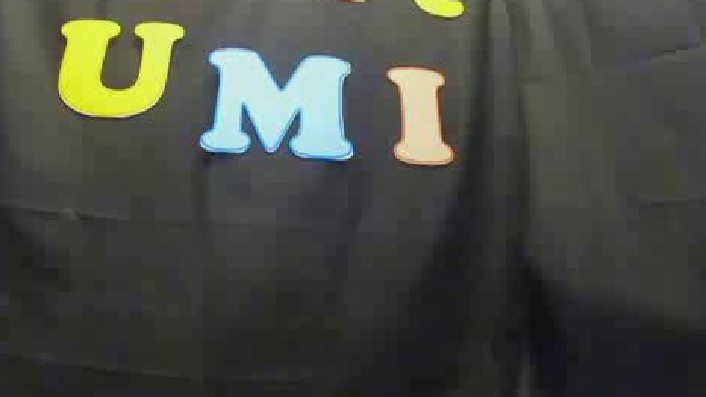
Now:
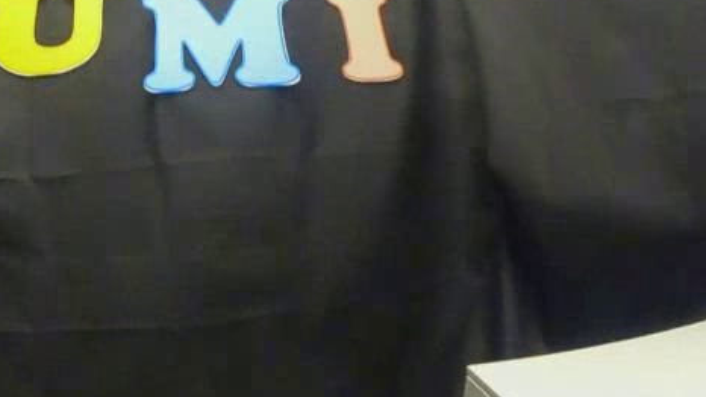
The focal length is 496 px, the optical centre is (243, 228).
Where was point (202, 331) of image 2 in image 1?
[219, 386]
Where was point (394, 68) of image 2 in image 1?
[445, 153]
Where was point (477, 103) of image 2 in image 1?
[521, 191]
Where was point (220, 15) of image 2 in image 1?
[282, 81]
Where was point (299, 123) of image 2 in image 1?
[345, 198]
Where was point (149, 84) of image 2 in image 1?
[205, 141]
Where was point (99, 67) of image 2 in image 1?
[159, 117]
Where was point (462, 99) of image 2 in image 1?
[507, 188]
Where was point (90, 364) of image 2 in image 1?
out of view
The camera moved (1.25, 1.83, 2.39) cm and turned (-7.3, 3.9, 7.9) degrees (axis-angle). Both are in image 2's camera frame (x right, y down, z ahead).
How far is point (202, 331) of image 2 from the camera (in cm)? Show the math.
Same point in image 1: (219, 386)
Lens distortion: too large to triangulate
Depth by eye ≈ 110.6 cm
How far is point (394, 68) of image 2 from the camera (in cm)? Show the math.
Same point in image 1: (445, 153)
Lens distortion: too large to triangulate
Depth by eye ≈ 120.2 cm
